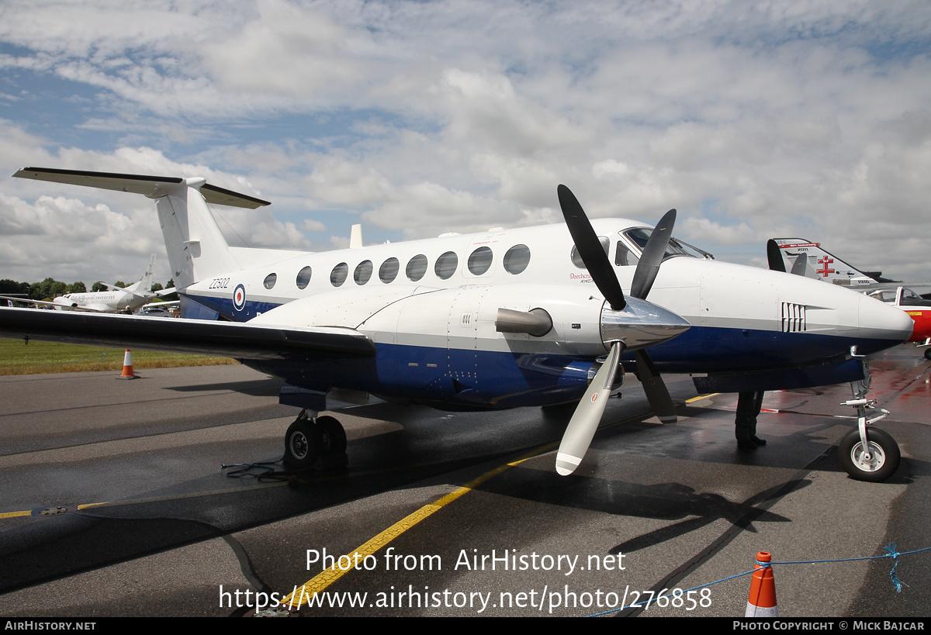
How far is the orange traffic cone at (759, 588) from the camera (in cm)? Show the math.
Edges: (761, 551), (761, 617)
Real size ≈ 30.6 cm
Apparent size = 617 - 551 = 66 px
Focal length ≈ 520 px
Depth = focal length * real size / apparent size = 520 * 30.6 / 66 = 241.1 cm
